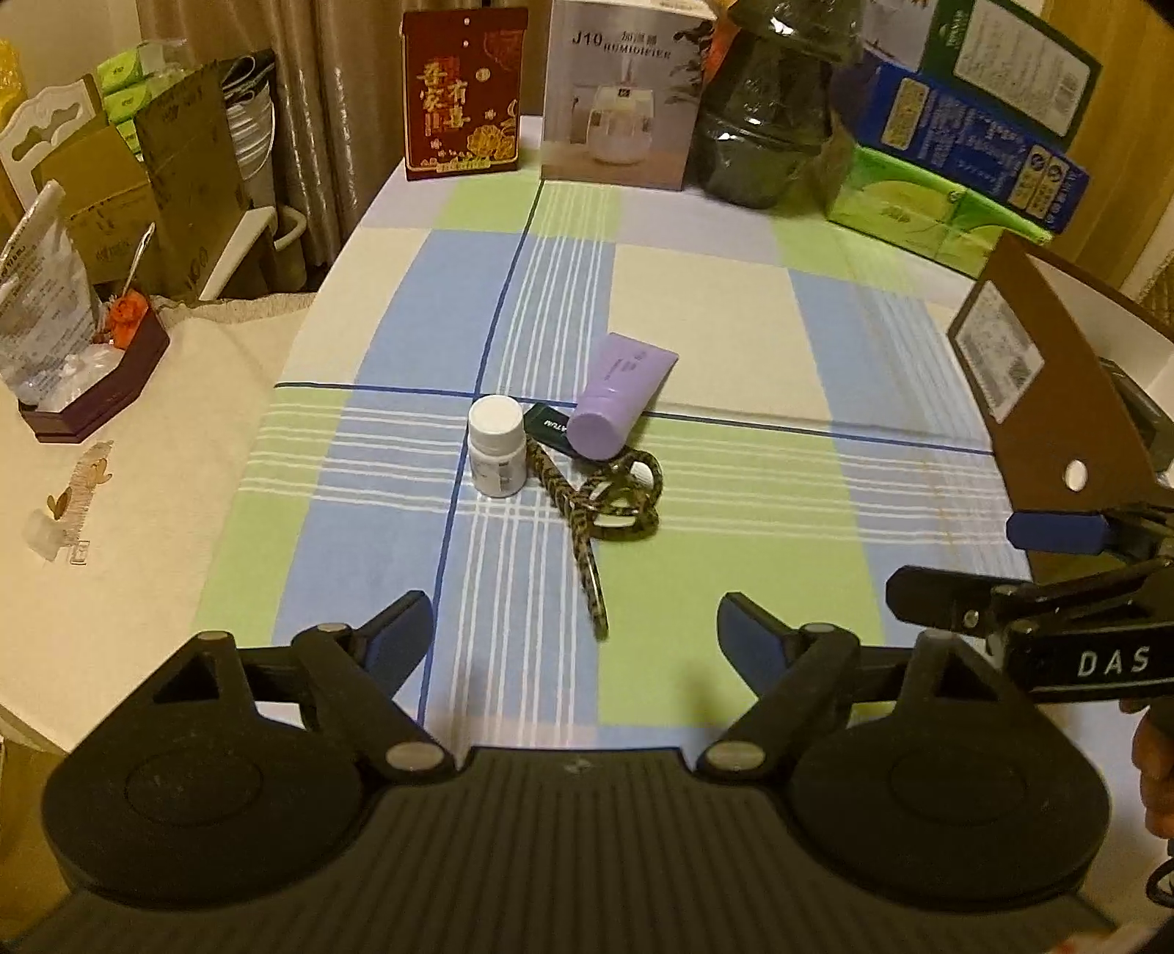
Q: Any idea how wide the white pill bottle @ (497, 456) is? Tell me briefly.
A: Around 2.7 cm across.
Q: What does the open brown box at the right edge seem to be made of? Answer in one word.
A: Cardboard
Q: How far away from the viewer does the item @ (549, 428) sit? Tell me briefly.
A: About 29.0 cm from the camera.
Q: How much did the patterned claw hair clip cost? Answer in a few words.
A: Can't tell from the photo.
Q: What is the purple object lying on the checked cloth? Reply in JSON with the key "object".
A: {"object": "squeeze tube"}
